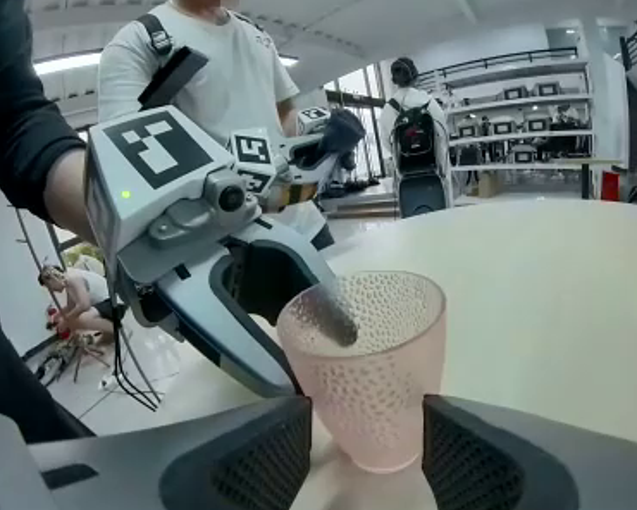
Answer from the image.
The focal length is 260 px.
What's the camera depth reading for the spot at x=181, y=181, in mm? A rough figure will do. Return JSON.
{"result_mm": 151}
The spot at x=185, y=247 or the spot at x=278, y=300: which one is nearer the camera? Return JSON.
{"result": "spot at x=185, y=247"}
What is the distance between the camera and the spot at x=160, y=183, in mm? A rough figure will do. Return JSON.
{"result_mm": 145}
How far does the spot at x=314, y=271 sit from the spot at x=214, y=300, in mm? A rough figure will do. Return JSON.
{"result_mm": 75}
